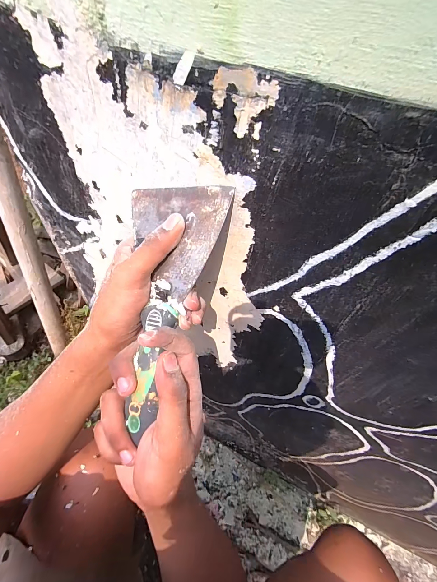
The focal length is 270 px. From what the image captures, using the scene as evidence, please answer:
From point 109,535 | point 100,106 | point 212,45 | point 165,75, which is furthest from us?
point 109,535

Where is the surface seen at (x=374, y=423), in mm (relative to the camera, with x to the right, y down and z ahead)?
(192, 163, 331)

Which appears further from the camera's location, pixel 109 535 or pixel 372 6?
pixel 109 535

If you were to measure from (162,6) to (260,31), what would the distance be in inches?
2.23

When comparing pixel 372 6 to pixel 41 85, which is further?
pixel 41 85

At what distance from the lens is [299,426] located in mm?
441

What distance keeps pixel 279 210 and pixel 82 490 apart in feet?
1.256

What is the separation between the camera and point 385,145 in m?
0.142

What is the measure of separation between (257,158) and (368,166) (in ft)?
0.220

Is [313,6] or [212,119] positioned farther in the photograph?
[212,119]

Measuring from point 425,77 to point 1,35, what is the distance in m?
0.273

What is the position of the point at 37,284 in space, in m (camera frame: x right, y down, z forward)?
(-0.398, -0.014, 0.601)

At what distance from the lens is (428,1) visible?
0.344ft

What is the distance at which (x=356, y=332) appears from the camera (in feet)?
0.803

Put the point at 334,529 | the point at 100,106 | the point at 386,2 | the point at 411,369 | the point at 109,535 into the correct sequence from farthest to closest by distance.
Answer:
1. the point at 334,529
2. the point at 109,535
3. the point at 411,369
4. the point at 100,106
5. the point at 386,2

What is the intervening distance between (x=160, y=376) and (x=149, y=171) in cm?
16.3

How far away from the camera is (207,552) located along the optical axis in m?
0.286

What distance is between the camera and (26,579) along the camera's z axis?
0.306 meters

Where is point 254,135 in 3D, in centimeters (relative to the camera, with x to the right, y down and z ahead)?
(2.3, -9.8, 16.9)

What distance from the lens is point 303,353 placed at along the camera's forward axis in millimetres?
300

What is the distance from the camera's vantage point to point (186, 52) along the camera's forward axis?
155 mm

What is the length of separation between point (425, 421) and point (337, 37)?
0.342m

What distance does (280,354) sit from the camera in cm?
32.1
